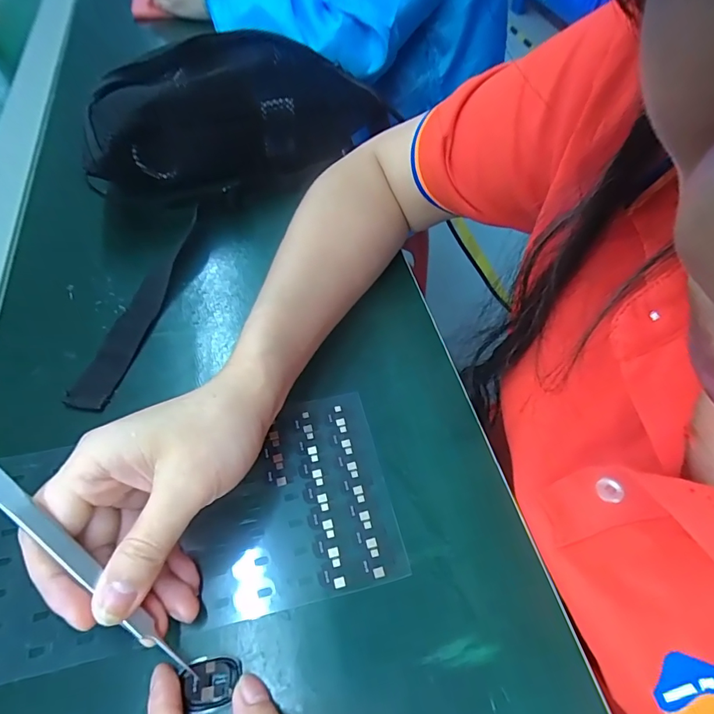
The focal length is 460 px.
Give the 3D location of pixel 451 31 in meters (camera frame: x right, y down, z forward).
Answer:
(0.128, -0.441, 0.622)

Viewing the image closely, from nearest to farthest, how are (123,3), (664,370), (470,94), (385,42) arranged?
(664,370)
(470,94)
(385,42)
(123,3)

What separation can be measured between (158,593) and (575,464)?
0.672 ft

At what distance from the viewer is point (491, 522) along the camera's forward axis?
0.846ft

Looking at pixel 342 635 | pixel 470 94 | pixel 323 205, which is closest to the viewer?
pixel 342 635

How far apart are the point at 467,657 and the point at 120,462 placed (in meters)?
0.183

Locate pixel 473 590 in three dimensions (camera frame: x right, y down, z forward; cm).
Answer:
(6.0, 12.0, 23.6)

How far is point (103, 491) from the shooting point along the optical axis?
197 millimetres

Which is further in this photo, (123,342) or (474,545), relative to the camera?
(123,342)

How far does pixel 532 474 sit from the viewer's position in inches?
9.91

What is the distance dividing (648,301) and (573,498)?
107 millimetres

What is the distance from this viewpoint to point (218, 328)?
326 mm

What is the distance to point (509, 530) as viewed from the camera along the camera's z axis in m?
0.257

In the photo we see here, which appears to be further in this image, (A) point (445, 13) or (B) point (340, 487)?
(A) point (445, 13)

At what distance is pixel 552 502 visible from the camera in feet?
0.791

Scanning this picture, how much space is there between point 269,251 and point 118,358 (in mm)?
148

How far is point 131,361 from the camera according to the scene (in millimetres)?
299

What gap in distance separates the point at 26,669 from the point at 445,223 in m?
0.358

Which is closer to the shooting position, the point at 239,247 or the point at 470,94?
the point at 470,94

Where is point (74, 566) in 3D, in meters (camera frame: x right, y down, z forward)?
(-0.116, 0.086, 0.188)

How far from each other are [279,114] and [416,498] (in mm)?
347

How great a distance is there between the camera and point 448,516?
25.6 cm

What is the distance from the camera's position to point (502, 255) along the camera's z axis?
0.383 metres
